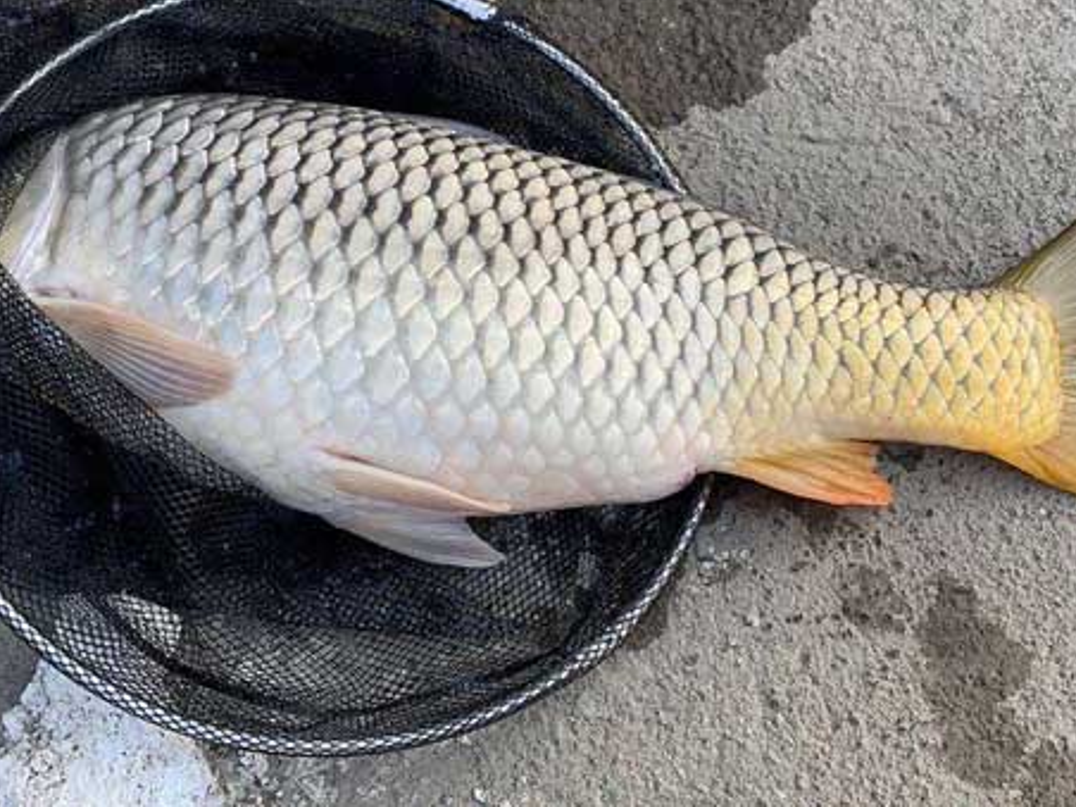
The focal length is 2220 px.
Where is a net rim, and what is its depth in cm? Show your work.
Location: (132, 701)
Opposite edges: (167, 1), (360, 751)
Apparent size = √((360 − 167)² + (751 − 1)²) = 774 px
True size ≈ 39.0 cm
Distance = focal length × true size / apparent size = 2220 × 39.0 / 774 = 111.9 cm
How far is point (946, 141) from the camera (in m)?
1.332
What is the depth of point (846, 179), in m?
1.328
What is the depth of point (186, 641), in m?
1.175
